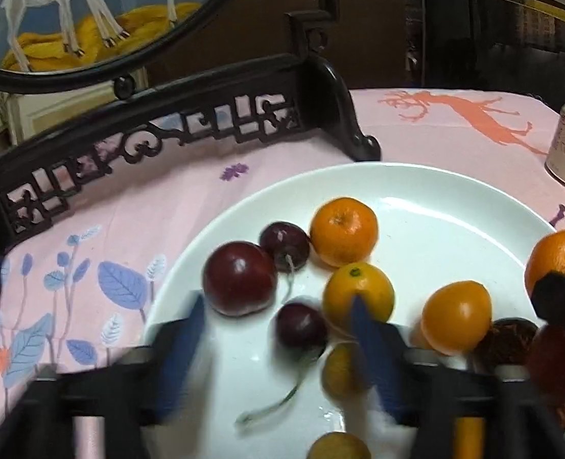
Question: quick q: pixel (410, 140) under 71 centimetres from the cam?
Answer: yes

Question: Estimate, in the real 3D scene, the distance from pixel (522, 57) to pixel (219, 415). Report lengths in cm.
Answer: 123.8 centimetres

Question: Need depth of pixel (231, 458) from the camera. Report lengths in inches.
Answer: 4.3 inches

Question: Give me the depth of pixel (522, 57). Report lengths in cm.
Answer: 71.8 centimetres

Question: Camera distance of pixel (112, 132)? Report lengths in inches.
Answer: 8.7 inches

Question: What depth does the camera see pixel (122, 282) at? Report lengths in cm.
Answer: 19.3 centimetres

